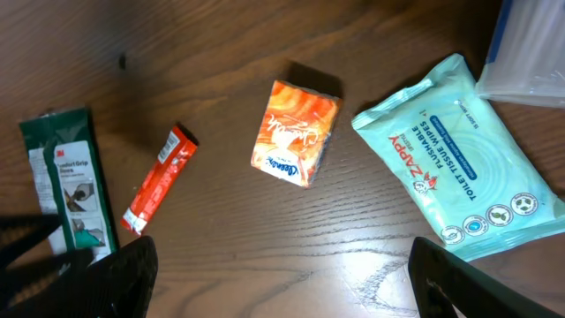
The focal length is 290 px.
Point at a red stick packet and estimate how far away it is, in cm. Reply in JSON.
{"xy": [177, 151], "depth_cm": 29.3}
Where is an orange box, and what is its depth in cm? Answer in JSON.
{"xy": [301, 111], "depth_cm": 21.4}
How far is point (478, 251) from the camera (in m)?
0.20
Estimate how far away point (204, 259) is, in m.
0.32
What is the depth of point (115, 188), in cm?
35.2
